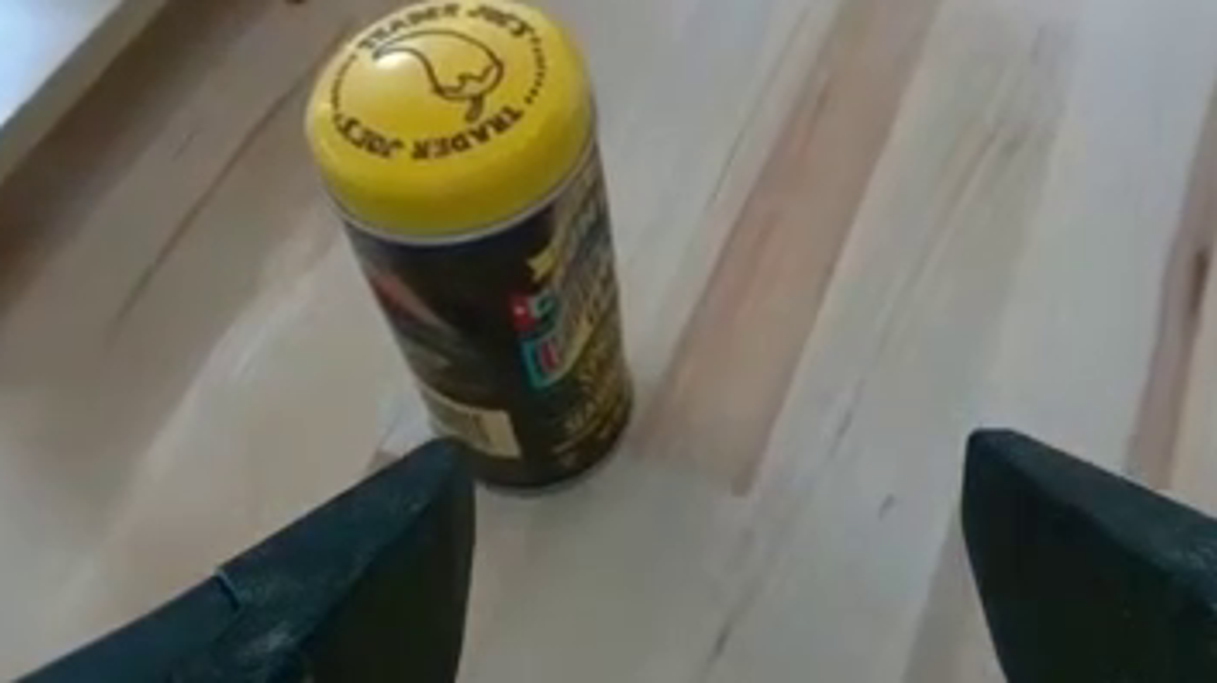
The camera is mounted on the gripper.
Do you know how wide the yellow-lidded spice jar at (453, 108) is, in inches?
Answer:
About 1.8 inches, judging by the image.
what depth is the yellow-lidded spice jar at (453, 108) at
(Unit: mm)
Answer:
Estimated at 182 millimetres.
